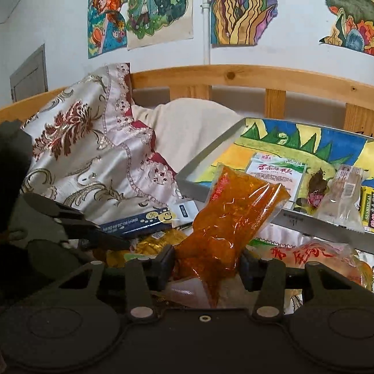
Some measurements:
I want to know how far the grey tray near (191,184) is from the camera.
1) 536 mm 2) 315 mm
2)
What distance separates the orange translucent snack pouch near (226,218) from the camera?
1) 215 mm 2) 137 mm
2)
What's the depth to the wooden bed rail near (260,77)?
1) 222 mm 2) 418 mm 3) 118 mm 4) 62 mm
2)
